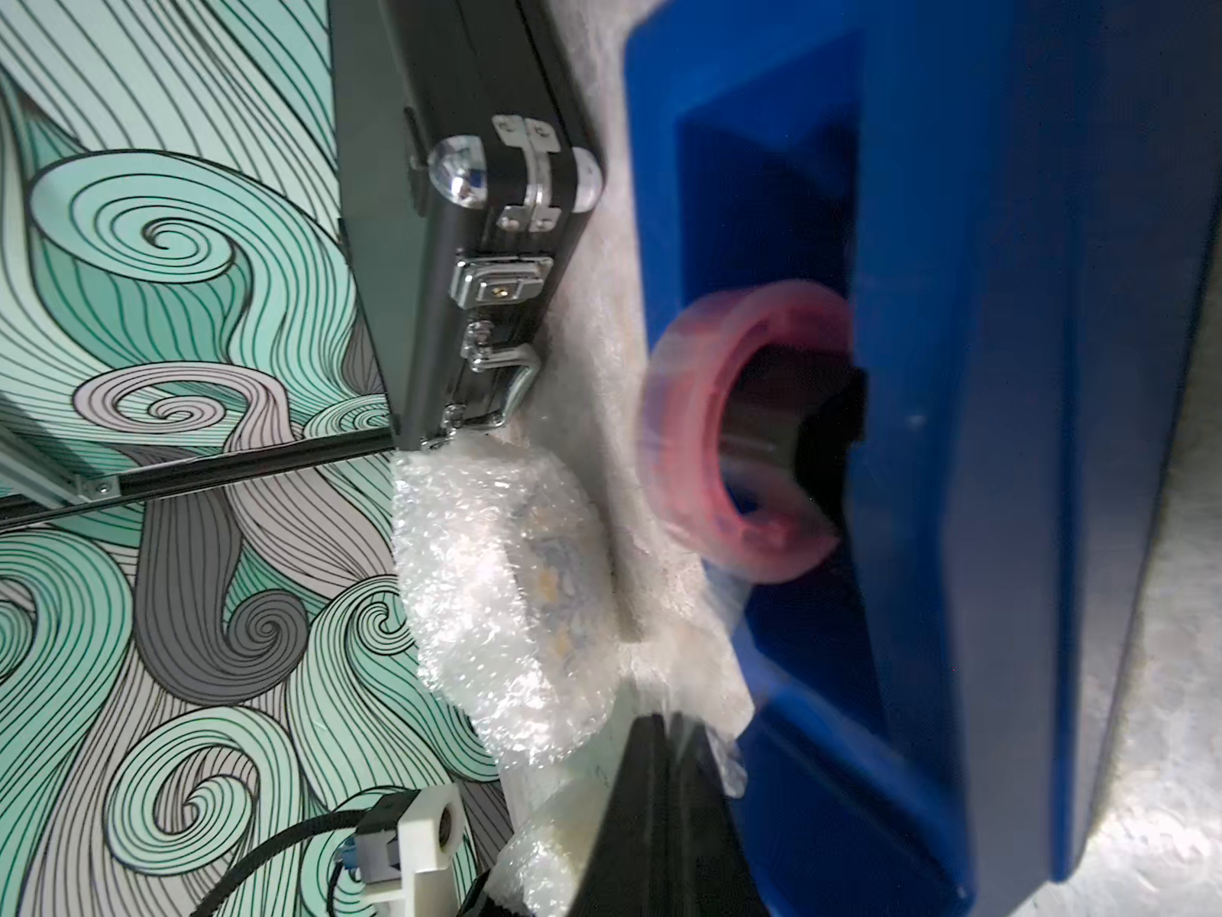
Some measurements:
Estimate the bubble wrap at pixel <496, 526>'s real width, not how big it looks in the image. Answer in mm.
99 millimeters.
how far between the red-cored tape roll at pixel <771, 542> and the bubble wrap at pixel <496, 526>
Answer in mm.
170 millimeters.
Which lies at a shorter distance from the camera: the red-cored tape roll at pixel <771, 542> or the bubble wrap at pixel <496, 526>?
The red-cored tape roll.
